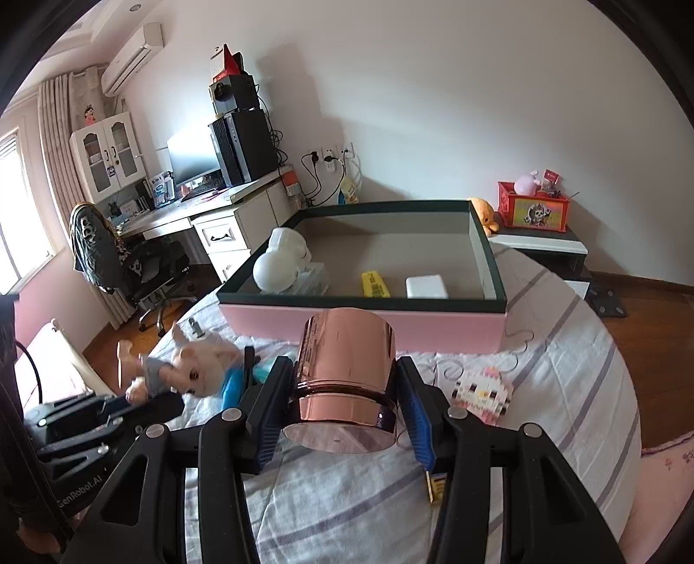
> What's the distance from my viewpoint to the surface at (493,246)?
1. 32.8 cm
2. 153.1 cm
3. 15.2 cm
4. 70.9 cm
1.
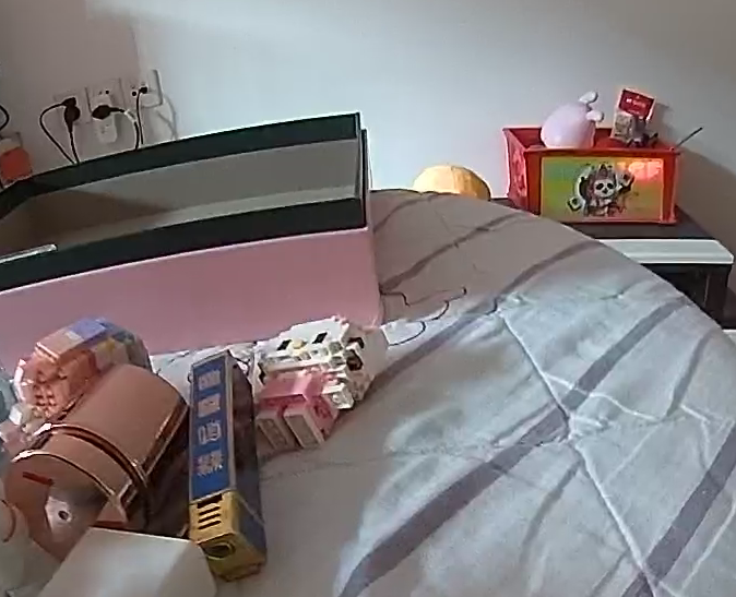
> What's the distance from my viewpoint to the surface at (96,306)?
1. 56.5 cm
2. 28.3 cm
2.
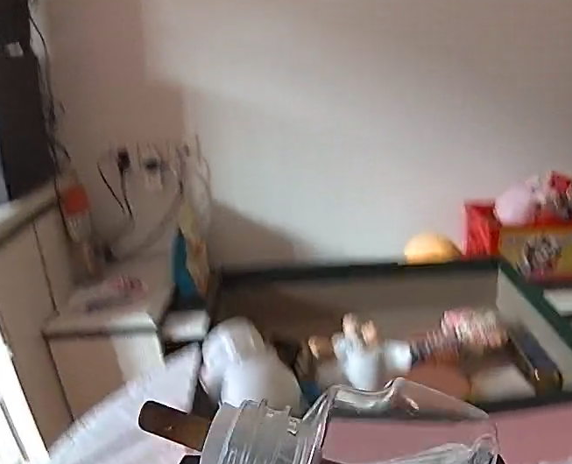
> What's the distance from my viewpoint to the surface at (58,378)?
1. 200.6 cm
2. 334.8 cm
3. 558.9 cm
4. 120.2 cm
4.
